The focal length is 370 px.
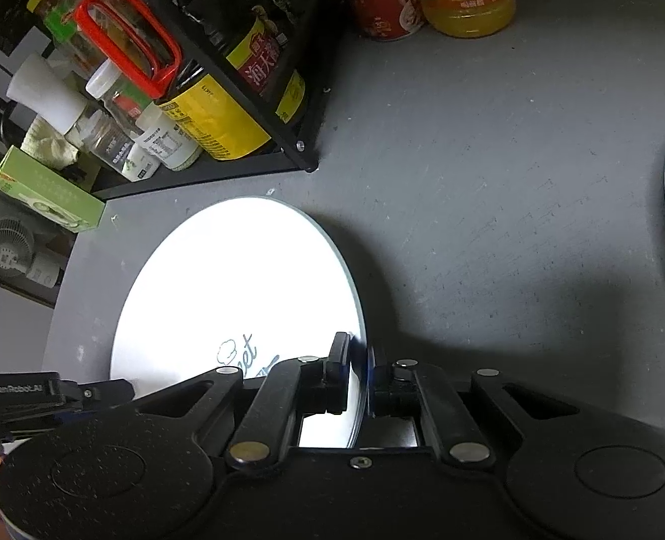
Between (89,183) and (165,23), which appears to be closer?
(165,23)

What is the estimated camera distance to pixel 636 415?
120 mm

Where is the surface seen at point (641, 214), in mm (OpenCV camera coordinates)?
(162, -28, 145)

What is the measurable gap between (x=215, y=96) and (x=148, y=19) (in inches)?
2.79

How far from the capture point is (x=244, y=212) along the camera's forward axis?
0.643 feet

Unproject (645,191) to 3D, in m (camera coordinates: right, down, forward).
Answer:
(0.170, -0.041, 0.147)

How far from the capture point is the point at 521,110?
19.9cm

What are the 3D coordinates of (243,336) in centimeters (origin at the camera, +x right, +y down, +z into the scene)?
(-5.2, 3.9, 21.1)

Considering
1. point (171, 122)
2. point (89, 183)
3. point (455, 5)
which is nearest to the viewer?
point (455, 5)

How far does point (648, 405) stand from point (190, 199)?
1.204 feet

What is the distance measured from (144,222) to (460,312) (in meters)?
0.319

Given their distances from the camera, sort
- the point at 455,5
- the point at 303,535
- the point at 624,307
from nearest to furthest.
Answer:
the point at 303,535, the point at 624,307, the point at 455,5

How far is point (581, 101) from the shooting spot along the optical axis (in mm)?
180

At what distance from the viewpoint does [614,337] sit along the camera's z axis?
0.138m

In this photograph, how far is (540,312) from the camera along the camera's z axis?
16.0cm

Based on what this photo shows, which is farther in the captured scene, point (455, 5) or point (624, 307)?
point (455, 5)

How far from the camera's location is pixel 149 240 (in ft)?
1.100

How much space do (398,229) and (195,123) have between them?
15.3 centimetres

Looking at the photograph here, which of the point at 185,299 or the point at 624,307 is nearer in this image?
the point at 624,307

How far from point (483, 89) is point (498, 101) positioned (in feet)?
0.053

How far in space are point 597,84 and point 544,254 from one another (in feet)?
0.433

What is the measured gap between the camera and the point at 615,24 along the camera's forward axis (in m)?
0.179

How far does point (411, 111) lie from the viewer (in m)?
0.239
